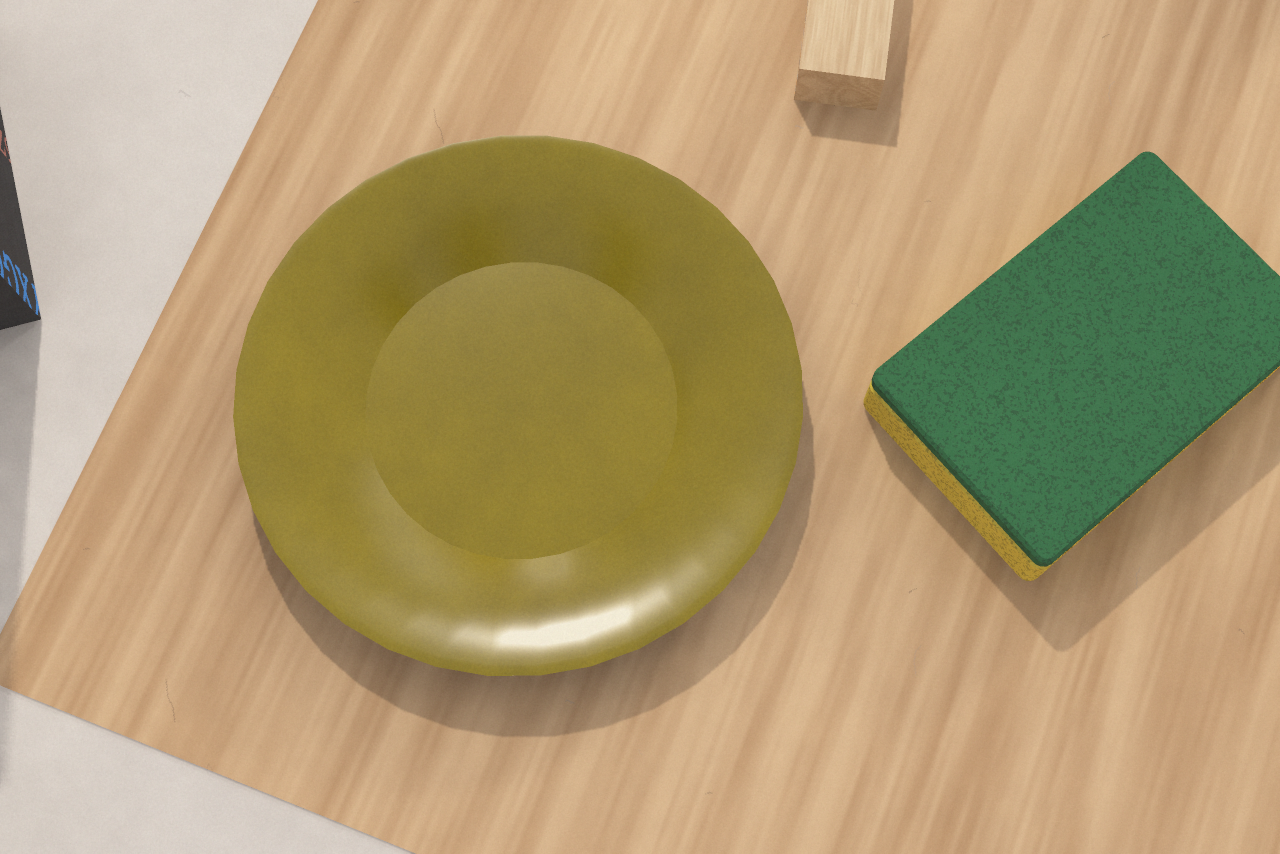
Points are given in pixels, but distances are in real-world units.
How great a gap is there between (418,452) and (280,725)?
83 mm

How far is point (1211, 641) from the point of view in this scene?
0.480m

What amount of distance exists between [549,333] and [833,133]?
0.107 meters

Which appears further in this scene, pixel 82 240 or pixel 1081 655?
pixel 82 240

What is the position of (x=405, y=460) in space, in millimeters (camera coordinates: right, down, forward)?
(-66, 9, 491)

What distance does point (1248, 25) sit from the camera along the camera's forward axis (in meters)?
0.537

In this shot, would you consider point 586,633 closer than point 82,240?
Yes

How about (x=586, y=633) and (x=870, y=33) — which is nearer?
(x=586, y=633)

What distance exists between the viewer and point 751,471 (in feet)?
1.574

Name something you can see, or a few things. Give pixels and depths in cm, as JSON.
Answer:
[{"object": "sponge", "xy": [1084, 364], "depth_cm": 47.8}]

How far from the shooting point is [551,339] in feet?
1.646

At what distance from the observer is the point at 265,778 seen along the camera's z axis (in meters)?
0.469

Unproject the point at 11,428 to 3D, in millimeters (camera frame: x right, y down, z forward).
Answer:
(-179, 0, 499)

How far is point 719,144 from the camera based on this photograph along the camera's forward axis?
525 millimetres

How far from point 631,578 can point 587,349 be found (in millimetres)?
70

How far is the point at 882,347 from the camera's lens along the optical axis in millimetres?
505

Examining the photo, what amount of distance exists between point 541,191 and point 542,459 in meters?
0.079

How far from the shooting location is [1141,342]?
1.573ft
